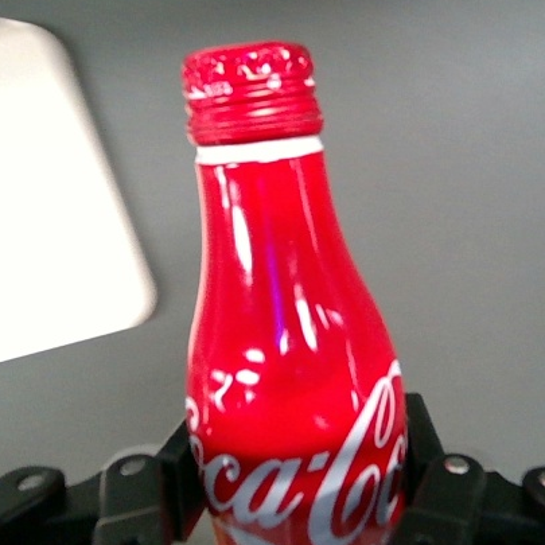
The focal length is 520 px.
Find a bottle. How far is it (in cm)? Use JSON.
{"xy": [295, 389], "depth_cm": 9.9}
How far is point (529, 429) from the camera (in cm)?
50.3
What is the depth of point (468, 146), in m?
0.45
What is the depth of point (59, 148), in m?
0.44
